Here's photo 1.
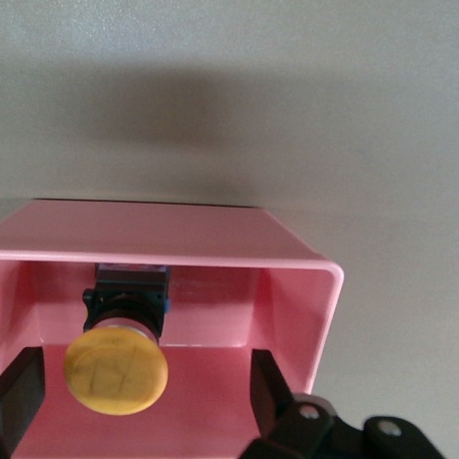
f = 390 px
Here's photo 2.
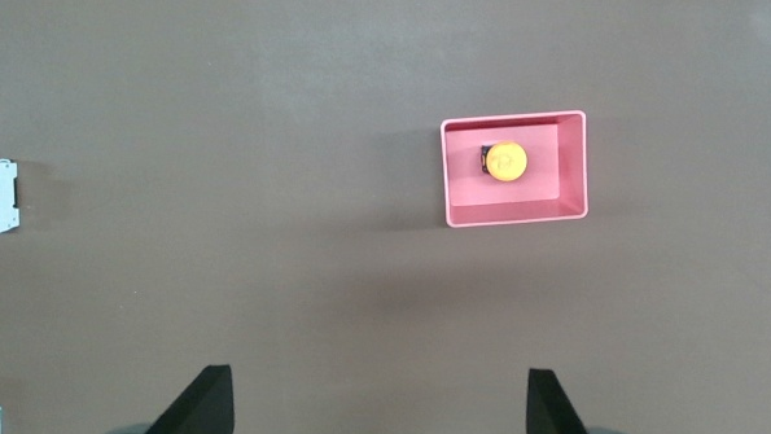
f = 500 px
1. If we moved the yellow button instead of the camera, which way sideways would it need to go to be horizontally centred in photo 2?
Left.
